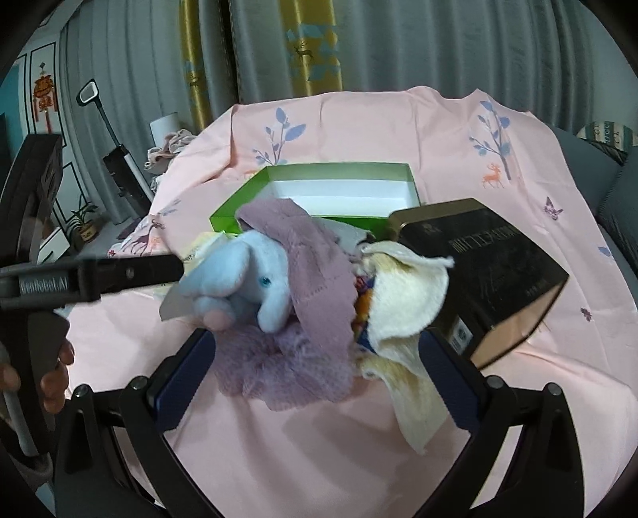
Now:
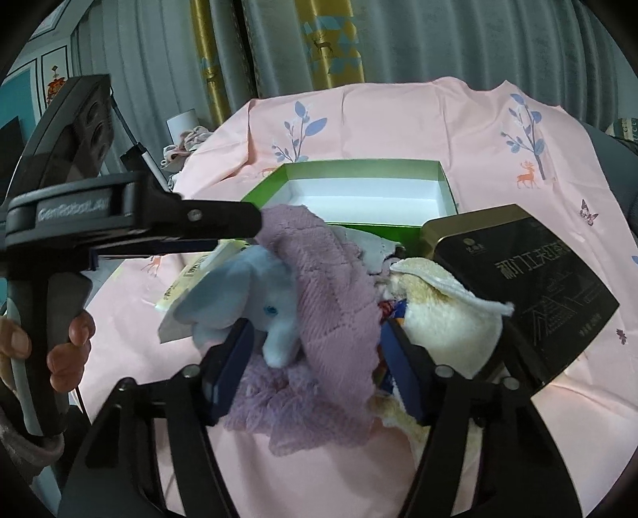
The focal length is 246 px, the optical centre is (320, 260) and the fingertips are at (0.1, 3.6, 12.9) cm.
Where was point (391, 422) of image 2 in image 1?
[370, 371]
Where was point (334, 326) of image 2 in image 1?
[318, 288]
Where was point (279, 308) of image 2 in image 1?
[272, 279]
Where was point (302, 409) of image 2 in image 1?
[293, 366]
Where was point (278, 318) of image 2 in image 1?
[272, 287]
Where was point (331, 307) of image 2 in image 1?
[315, 273]
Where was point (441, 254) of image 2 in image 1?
[404, 236]
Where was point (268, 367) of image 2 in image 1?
[262, 332]
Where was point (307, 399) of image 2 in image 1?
[296, 357]
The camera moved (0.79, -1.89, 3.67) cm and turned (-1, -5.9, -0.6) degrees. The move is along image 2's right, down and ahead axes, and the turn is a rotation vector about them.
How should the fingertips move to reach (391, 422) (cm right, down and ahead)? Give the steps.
Same point in image 1: (370, 371)
Lens distortion: too large to triangulate
Depth by eye ~ 11.3 cm
Right of the camera ~ 4.1 cm
Down from the camera ~ 9.3 cm
From the fingertips = (right, down, depth) - fingertips = (4.1, 9.3, 11.3) - (0.1, 3.6, 12.9) = (4.0, 5.7, -1.6) cm
Between the fingers? no
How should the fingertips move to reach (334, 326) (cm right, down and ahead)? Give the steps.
Same point in image 1: (318, 288)
Lens distortion: small
With the camera's turn undone = (318, 288) rotated by (1, 5.9, 0.6) degrees = (343, 284)
Parallax in y = 284 - 326 = -42 px
Pixels from centre = 284 - 260 = 24 px
Depth = (focal length * move down - pixels from centre * move ahead) / parallax = (246 * (-1.89) - 24 * 3.67) / (-42) = (-464.94 - 88.08) / (-42) = -553.02 / (-42) = 13.2 cm
Right of the camera = (x - centre x) * depth / focal length = (334 - 320) * 13.2 / 246 = 0.8 cm
Down from the camera = (y - centre y) * depth / focal length = (326 - 260) * 13.2 / 246 = 3.5 cm
From the fingertips = (right, down, depth) - fingertips = (0.8, 3.5, 13.2) - (0.1, 3.6, 12.9) = (0.7, -0.1, 0.3) cm
Between the fingers? yes
